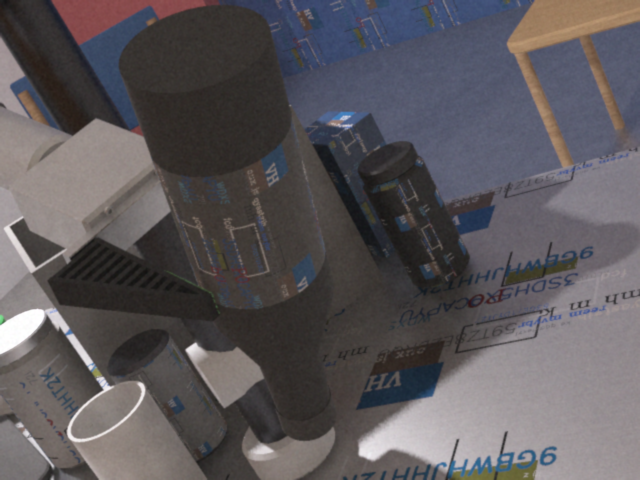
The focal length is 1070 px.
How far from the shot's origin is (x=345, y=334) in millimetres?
1094

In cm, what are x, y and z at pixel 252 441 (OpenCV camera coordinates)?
(-5.9, 17.6, 93.8)

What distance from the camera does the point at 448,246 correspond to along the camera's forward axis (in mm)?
1067

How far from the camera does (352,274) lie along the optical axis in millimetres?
1138

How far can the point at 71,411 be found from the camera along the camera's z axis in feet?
3.586

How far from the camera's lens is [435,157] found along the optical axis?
3319 millimetres

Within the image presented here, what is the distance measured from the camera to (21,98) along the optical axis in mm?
2754

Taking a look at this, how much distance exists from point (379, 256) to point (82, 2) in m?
3.435

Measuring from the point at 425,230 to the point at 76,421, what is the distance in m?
0.376

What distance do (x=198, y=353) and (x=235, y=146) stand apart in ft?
1.632

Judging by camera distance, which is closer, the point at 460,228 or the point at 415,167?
the point at 415,167

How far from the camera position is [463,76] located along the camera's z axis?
3814 millimetres

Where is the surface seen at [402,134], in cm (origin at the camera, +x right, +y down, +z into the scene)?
(27.8, -35.6, 361.4)

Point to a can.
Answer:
(171, 389)

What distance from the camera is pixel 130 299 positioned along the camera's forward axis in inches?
19.00

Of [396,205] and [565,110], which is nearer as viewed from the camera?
[396,205]

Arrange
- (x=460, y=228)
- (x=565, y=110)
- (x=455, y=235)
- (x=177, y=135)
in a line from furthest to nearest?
(x=565, y=110), (x=460, y=228), (x=455, y=235), (x=177, y=135)

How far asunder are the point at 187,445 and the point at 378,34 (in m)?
3.716
